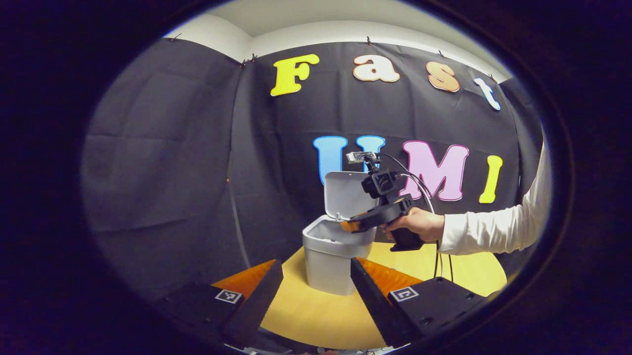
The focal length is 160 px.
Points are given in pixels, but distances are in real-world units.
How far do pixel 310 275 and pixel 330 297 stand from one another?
0.438 ft

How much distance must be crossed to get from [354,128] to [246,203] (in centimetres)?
73.3

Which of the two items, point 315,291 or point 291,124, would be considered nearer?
point 315,291

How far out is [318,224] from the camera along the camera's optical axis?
57.2 centimetres

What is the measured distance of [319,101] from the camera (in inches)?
27.26

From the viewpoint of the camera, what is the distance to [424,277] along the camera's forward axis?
17.54 inches

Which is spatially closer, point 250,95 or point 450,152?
point 450,152

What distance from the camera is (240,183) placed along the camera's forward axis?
81.0 cm

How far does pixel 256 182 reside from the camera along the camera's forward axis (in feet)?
2.768

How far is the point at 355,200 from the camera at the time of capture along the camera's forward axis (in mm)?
553

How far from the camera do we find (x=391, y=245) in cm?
76.7

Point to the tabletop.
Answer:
(321, 315)

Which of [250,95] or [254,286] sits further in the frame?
[250,95]

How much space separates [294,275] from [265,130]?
832 mm

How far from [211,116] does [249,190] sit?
0.516 meters

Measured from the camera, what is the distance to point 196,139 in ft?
1.870

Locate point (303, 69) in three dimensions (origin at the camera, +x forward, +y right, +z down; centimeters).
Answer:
(66.2, -6.7, -70.5)

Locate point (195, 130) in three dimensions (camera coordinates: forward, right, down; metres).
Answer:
(0.551, -0.573, -0.279)
